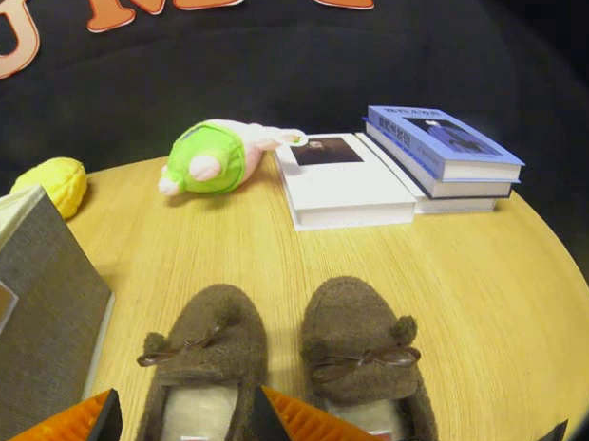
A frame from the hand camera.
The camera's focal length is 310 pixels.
Q: Estimate depth: the point at <351, 108>. Answer in cm.
A: It's roughly 70.0 centimetres from the lens.
Q: How much farther from the viewer is the point at <431, 232> than the point at <233, 343> (cm)?
A: The point at <431, 232> sits 19.2 centimetres further back.
Q: Depth to the point at <381, 276>, please. Answer in cm.
A: The depth is 32.7 centimetres.
Q: Looking at this photo, what's the depth of the point at <233, 79> (cm)?
A: It's about 62.6 centimetres away.
